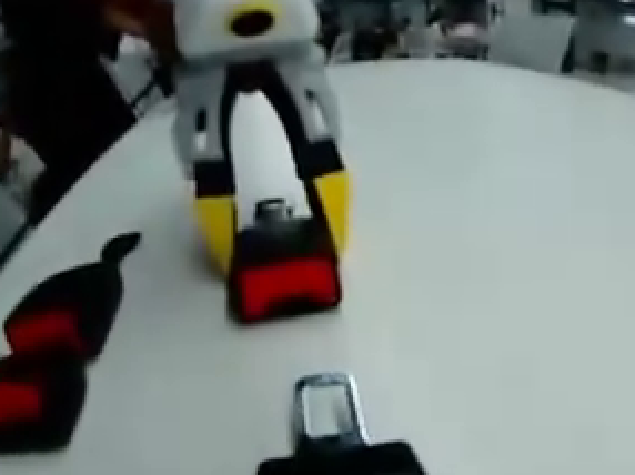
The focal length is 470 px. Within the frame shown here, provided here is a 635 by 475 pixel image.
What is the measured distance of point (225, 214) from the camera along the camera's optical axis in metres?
0.25

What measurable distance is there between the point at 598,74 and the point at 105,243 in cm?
593.1

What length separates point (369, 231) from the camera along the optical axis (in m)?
0.30

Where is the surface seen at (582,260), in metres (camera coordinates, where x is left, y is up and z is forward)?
(-0.157, -0.008, 0.248)

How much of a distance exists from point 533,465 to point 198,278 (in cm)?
20.4

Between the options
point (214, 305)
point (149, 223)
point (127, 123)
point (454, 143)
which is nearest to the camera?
point (214, 305)

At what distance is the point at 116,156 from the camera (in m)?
0.65

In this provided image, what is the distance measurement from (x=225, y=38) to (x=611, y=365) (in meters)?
0.24

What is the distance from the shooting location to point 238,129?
2.199 feet

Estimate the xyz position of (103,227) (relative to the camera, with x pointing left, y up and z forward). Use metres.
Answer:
(0.184, 0.015, 0.376)

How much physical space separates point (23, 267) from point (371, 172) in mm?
310

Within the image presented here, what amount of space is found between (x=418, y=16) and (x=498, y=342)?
19.357 ft

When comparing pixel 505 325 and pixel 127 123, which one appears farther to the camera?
pixel 127 123

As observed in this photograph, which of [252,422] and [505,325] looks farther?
[505,325]

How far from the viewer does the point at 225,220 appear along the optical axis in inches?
9.79

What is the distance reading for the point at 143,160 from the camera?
58.3cm

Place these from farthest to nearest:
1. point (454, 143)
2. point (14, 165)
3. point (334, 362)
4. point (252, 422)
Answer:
point (14, 165) → point (454, 143) → point (334, 362) → point (252, 422)

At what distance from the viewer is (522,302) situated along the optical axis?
0.21 metres

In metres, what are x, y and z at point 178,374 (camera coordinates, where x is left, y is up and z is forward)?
(0.061, -0.057, 0.190)

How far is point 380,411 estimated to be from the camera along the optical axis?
0.525ft

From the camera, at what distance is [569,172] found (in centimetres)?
40.0

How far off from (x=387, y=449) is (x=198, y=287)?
0.17 m

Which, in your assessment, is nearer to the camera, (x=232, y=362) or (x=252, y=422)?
(x=252, y=422)
